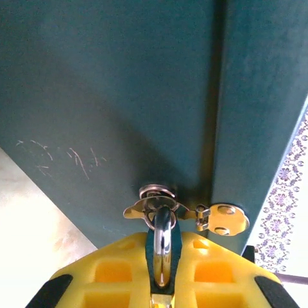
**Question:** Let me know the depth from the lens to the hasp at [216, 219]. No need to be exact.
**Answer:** It's about 8 centimeters away.

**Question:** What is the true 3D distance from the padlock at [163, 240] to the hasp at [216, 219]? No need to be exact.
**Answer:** ~2 centimeters

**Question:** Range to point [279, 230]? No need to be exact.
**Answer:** The depth is 56 centimeters.

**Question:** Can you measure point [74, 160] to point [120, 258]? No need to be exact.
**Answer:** I'd say 3 centimeters.

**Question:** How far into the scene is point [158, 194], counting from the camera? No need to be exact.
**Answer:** The depth is 8 centimeters.

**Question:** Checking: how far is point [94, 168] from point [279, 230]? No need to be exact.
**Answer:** approx 59 centimeters

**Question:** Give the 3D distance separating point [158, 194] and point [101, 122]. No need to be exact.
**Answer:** Somewhere around 3 centimeters.

